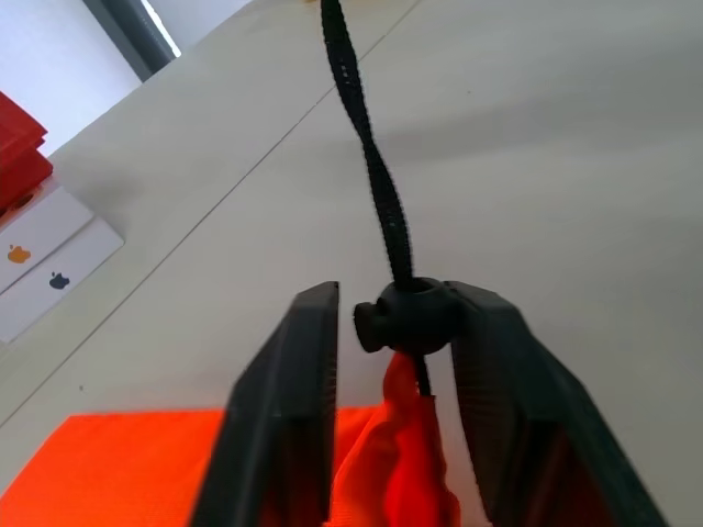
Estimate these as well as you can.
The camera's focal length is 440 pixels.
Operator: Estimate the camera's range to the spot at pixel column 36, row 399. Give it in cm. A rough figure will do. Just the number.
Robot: 23
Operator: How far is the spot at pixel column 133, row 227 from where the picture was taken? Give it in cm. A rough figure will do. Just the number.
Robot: 32
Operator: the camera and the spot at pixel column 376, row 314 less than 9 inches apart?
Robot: Yes.
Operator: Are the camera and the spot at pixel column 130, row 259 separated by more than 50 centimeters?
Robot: No.
